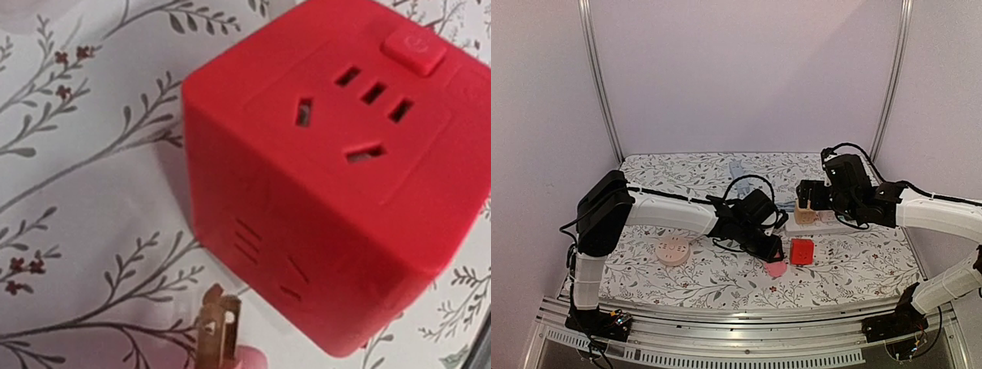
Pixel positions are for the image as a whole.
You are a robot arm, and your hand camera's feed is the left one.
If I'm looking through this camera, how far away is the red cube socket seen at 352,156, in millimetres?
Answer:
75 millimetres
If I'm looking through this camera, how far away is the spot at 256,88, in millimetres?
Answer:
83 millimetres
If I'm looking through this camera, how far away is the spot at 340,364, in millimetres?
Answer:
159 millimetres
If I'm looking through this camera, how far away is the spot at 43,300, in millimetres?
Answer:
107 millimetres
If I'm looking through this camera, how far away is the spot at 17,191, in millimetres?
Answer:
106 millimetres
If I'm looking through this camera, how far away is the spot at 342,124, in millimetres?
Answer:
79 millimetres
